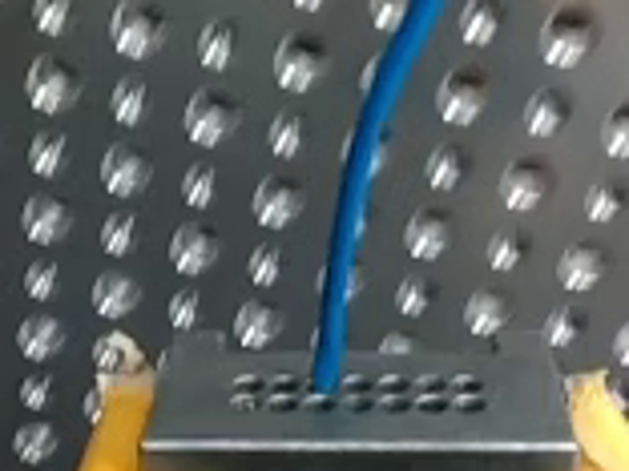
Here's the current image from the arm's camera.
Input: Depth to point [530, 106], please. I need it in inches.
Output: 8.1
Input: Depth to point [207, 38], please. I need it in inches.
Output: 8.2
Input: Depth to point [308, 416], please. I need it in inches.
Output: 4.5
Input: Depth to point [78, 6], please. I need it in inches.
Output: 8.2
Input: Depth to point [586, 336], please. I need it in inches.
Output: 8.9
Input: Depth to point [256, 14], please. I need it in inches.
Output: 8.0
